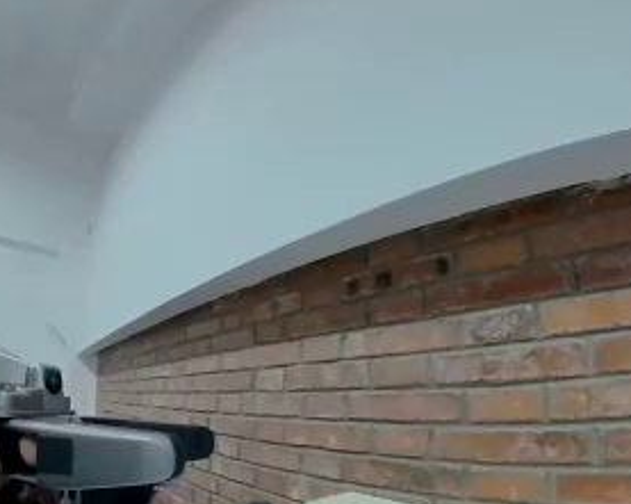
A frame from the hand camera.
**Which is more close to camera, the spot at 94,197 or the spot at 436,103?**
The spot at 436,103, by the look of it.

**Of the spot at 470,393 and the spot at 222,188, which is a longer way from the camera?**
That's the spot at 222,188.

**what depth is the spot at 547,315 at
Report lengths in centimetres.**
40.3 centimeters from the camera.

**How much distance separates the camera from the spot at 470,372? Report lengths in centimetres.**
Its depth is about 45.5 centimeters.

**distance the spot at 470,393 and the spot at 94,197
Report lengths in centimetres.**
Just about 308.7 centimeters.

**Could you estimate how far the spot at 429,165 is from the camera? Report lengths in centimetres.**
It's about 45.9 centimeters away.

